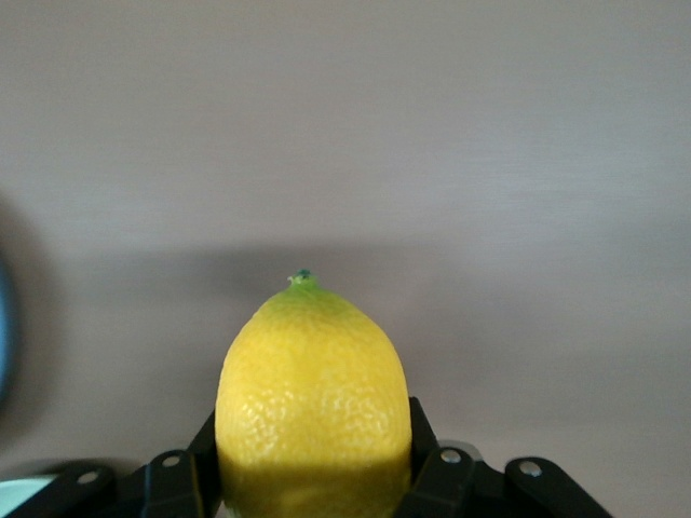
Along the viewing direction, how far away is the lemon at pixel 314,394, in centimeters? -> Roughly 11.0 centimeters
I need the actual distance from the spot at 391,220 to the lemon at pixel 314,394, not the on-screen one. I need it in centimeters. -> Roughly 13.1 centimeters
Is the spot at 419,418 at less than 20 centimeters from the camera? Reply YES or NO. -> YES
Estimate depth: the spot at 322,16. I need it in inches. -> Roughly 8.6 inches
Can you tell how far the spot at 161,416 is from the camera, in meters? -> Roughly 0.249 meters
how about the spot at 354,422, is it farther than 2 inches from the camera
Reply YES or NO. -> YES
